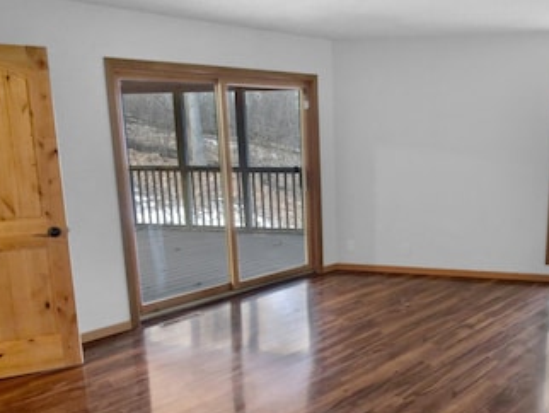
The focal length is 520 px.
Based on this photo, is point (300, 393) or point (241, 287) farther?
point (241, 287)

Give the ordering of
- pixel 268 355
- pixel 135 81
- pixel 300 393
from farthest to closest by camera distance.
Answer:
pixel 135 81 > pixel 268 355 > pixel 300 393

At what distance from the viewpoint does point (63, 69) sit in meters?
4.02

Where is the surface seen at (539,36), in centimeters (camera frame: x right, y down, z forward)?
(252, -163, 465)

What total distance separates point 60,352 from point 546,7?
419 centimetres

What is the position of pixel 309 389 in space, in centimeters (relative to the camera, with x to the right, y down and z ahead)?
(22, 112, 309)

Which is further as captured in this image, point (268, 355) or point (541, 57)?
point (541, 57)

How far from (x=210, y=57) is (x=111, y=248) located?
1793 millimetres

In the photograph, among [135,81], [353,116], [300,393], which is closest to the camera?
[300,393]

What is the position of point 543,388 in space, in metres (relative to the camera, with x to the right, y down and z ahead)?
(1.62, 1.10, 2.80)

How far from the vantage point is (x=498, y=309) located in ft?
13.7

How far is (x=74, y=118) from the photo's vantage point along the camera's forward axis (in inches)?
161

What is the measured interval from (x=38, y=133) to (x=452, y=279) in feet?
12.7

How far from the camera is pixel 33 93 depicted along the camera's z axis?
11.7 feet

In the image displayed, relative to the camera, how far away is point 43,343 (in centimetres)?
370

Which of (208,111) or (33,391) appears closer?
(33,391)

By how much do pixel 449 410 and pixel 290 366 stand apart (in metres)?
1.15

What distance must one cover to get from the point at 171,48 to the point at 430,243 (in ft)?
10.0

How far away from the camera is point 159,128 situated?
21.4ft

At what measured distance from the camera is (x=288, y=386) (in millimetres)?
3169

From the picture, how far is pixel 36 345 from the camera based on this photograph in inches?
145

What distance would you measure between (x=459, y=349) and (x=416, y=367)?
44 cm

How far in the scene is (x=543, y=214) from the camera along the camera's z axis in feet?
15.7
